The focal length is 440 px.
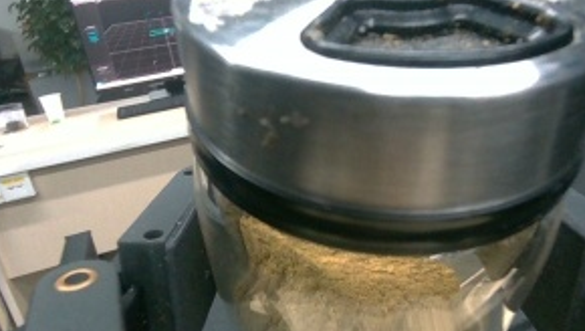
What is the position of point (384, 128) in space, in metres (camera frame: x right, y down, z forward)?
(0.011, -0.004, 0.050)

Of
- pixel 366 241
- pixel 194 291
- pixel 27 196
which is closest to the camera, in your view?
pixel 366 241

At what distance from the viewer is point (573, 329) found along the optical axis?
0.078 m

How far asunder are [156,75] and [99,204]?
0.642m

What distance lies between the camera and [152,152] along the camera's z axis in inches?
59.34

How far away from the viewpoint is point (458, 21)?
61 millimetres

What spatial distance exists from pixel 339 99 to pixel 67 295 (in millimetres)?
52

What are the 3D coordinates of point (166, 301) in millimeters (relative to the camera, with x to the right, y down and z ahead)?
(-22, 24, 79)

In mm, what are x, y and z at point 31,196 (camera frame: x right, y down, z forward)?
(-839, 100, 1469)

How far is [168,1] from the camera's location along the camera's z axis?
184.6 centimetres

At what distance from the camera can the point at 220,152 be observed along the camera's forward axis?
0.062 meters

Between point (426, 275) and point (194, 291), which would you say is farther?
point (194, 291)

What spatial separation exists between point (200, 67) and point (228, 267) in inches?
1.37

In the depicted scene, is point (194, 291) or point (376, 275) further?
point (194, 291)

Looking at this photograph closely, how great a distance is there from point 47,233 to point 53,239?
29 millimetres

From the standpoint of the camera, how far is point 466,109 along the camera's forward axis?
48mm

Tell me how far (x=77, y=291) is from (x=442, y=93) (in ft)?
0.198

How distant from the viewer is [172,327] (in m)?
0.080

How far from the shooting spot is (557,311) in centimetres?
8.0

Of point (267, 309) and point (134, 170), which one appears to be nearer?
point (267, 309)

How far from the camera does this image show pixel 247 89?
0.175 feet

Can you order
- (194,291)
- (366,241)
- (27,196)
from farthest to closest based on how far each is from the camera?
(27,196) → (194,291) → (366,241)
